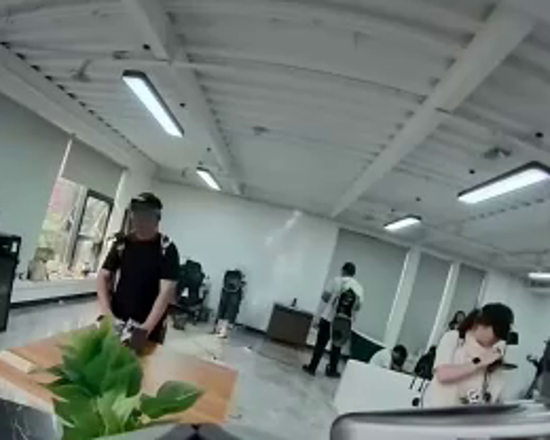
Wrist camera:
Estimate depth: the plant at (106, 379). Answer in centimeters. 35.9 centimeters.
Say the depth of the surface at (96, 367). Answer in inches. 14.2 inches.
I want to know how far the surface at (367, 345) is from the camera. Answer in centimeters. 550.5 centimeters.
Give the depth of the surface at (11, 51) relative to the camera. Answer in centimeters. 253.7 centimeters.
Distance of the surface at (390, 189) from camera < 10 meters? Yes.
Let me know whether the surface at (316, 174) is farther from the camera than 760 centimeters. No.
